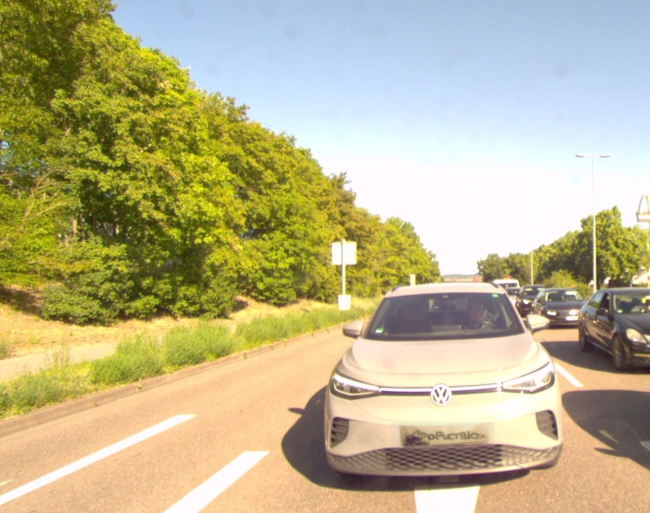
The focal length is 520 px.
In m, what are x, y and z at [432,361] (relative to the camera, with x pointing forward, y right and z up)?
(4.18, 0.91, -0.86)

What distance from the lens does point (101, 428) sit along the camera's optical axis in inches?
306

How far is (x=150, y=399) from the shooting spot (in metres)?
9.72

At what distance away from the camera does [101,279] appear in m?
16.7

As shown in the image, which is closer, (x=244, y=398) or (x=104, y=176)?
(x=244, y=398)

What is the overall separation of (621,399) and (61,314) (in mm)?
14412

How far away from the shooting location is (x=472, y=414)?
3.41 m

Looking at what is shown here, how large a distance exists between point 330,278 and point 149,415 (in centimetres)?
3201

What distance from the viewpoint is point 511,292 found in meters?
32.5

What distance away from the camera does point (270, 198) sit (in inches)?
1224

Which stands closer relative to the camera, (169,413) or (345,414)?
(345,414)

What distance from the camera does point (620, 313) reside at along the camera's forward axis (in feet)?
34.1

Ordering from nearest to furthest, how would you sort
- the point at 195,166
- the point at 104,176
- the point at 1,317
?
1. the point at 1,317
2. the point at 104,176
3. the point at 195,166

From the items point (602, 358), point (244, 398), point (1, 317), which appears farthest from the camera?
point (1, 317)

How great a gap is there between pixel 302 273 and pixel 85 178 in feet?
60.1

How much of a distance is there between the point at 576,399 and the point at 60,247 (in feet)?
47.7

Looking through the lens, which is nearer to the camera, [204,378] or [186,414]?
[186,414]

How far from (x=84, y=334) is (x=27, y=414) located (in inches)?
358

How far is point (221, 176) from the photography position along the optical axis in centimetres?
1879

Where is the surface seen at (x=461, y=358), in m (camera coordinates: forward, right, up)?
(4.33, 1.20, -0.88)

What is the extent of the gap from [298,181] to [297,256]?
472cm

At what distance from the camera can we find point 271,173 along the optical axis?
30.4 meters

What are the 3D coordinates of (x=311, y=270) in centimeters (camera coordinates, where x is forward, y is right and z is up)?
(3481, -46, -92)
